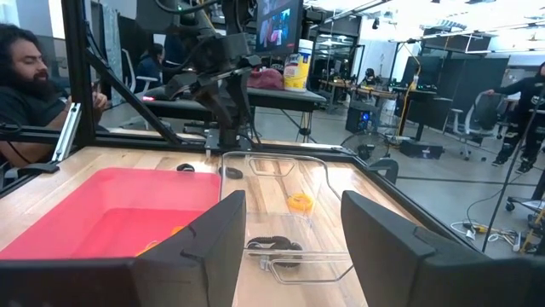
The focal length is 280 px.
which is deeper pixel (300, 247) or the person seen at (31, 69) person seen at (31, 69)
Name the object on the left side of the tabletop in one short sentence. It is a pinkish-red tray.
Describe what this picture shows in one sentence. A gripper's dark jaws reach over a wooden tabletop holding a red tray and a clear container, with people and equipment in a workshop-like room behind.
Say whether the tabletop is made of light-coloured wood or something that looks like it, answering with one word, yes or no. Yes
